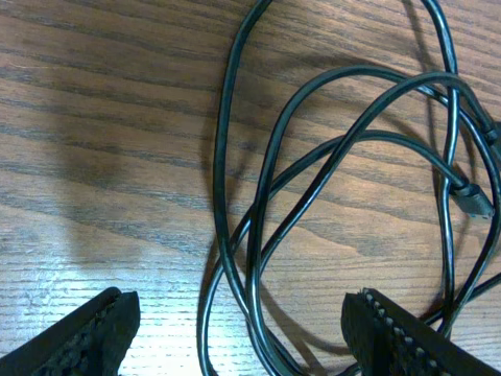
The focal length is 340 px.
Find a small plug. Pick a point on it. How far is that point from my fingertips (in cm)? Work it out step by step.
Where the fingertips would meet: at (239, 308), depth ≈ 9.5 cm
Small plug: at (471, 198), depth ≈ 17.3 cm
Ahead = object depth - fingertip depth = 17.3 - 9.5 = 7.8 cm
Right of the fingertips ≈ 11.9 cm
Down from the fingertips ≈ -2.8 cm
Distance = √(ahead² + right² + down²) = √(7.8² + 11.9² + (-2.8)²) = 14.5 cm
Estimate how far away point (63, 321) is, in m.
0.07
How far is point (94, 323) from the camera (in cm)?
7.7
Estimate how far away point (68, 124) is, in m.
0.12
